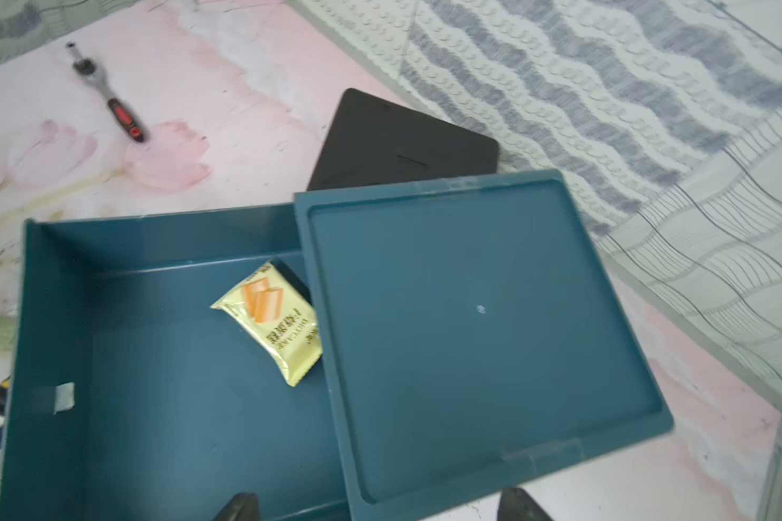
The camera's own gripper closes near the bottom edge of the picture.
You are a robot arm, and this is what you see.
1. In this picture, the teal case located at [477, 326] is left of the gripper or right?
right
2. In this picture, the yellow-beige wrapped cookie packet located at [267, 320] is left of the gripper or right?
left
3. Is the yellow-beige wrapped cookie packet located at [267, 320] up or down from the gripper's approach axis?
down
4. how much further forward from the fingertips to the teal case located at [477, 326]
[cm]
12.7 cm
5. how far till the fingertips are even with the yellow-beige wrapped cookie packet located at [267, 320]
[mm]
151 mm
